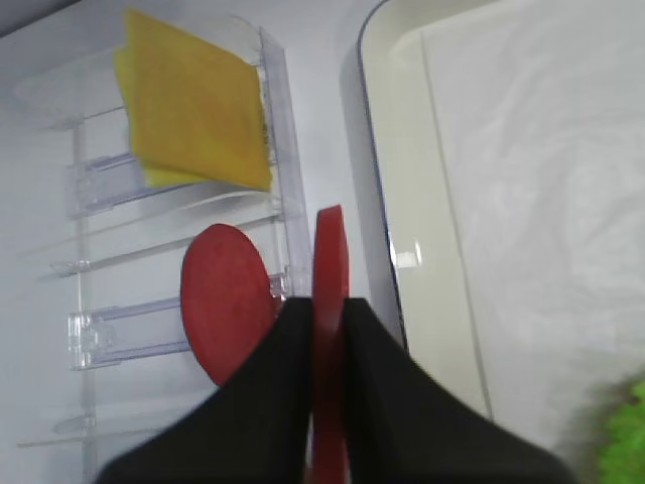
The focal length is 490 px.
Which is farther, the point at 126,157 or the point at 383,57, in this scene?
the point at 126,157

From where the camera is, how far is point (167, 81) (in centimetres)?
25.3

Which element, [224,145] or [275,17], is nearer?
[224,145]

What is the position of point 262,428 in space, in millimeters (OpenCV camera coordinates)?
(-8, 27, 65)

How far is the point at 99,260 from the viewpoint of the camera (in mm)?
354

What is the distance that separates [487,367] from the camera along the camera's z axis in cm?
24.8

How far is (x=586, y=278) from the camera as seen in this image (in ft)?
0.774

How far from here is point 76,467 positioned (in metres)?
0.335

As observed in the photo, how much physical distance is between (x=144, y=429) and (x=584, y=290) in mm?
272

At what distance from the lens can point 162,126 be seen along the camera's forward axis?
243 millimetres

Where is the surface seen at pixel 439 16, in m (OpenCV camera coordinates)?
(0.065, -0.113, 0.279)

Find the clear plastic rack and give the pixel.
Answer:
(113, 188)

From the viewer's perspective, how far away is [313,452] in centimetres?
10.0

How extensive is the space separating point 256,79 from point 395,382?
26.5cm

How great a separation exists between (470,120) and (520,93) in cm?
2.8

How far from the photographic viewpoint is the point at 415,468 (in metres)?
0.053

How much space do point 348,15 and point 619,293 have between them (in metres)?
0.215

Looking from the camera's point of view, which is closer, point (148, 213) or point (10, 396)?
point (148, 213)
